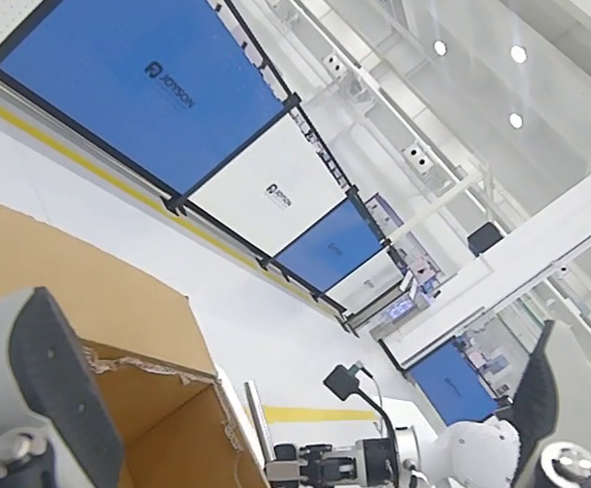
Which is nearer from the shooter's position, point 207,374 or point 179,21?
point 207,374

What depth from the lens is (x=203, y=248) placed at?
349.2 cm

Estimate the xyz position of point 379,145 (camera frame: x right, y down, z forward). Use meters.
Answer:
(1.122, -1.296, 6.708)

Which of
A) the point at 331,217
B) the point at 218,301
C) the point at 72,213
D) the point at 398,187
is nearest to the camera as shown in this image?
the point at 72,213

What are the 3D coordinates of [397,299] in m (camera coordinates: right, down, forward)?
(1.277, 0.689, 6.117)

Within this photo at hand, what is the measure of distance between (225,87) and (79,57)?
85.9cm

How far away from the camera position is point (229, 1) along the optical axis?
8.715ft

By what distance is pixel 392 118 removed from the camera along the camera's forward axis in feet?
22.38

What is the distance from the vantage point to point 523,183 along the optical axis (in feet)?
21.09

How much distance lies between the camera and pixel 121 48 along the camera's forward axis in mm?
2527

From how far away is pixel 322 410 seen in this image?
136.72 inches

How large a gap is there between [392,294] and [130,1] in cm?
451.8

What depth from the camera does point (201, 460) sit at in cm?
50.7

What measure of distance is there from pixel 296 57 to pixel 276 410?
16.468ft

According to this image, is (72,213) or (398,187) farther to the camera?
(398,187)

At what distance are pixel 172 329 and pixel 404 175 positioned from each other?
6.47 m

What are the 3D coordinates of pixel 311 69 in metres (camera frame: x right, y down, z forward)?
(0.211, -2.222, 6.592)

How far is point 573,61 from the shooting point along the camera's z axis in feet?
17.81

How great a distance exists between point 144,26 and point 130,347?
7.980ft

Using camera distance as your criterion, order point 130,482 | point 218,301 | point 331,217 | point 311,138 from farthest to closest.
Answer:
point 331,217 → point 311,138 → point 218,301 → point 130,482

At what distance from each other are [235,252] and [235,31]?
181.5 cm

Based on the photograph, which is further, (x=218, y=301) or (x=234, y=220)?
(x=234, y=220)

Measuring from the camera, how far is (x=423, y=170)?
6777 mm
